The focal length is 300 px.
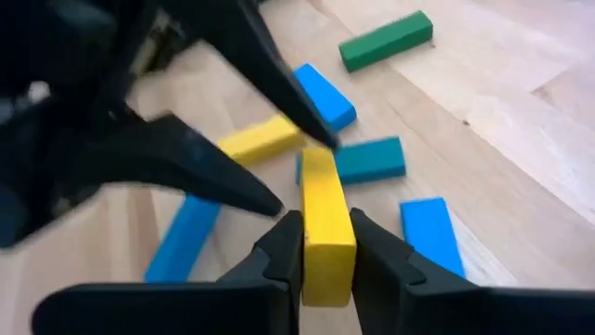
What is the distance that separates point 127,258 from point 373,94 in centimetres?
23.8

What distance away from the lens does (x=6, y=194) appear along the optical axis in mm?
98

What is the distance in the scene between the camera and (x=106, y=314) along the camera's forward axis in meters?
0.035

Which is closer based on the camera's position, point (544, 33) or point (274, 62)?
point (274, 62)

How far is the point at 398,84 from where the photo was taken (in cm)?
24.1

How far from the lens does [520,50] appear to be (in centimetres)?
21.9

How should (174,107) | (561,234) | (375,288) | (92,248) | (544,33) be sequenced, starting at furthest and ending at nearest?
1. (174,107)
2. (92,248)
3. (544,33)
4. (561,234)
5. (375,288)

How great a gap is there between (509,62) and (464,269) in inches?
6.20

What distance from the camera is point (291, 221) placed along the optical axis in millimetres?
93

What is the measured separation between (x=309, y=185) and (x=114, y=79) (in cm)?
8.1

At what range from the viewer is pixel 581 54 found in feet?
0.660

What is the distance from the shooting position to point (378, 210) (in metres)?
0.192

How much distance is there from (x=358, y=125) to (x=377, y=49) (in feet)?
0.241

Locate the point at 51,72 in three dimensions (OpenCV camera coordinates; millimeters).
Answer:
(-79, -31, 94)

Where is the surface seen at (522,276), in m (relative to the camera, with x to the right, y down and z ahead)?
(0.112, 0.053, 0.149)

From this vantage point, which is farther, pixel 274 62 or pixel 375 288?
pixel 274 62

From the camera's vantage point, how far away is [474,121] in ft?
0.661

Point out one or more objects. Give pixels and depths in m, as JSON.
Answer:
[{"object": "yellow block", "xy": [325, 223], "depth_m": 0.089}]
